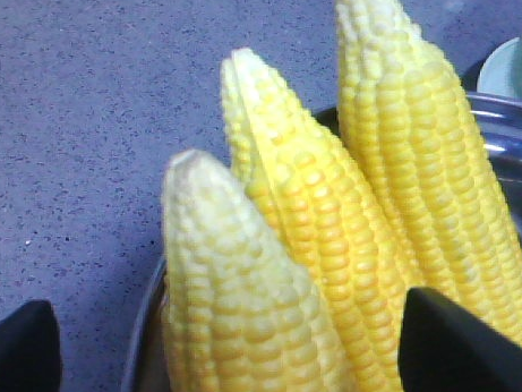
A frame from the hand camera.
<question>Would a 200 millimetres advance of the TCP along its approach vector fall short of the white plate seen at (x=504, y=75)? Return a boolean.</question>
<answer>True</answer>
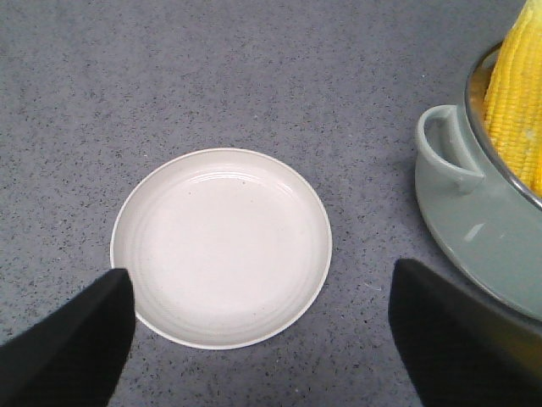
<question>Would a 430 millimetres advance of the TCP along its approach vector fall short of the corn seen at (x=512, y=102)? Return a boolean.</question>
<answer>False</answer>
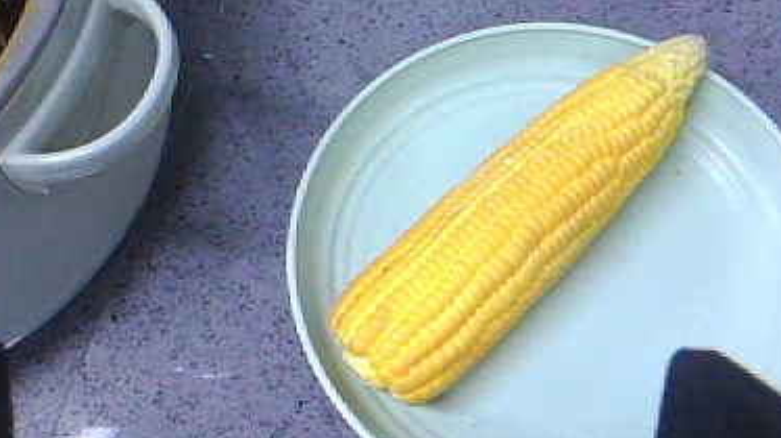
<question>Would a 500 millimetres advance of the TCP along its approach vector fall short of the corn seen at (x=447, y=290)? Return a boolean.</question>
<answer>False</answer>
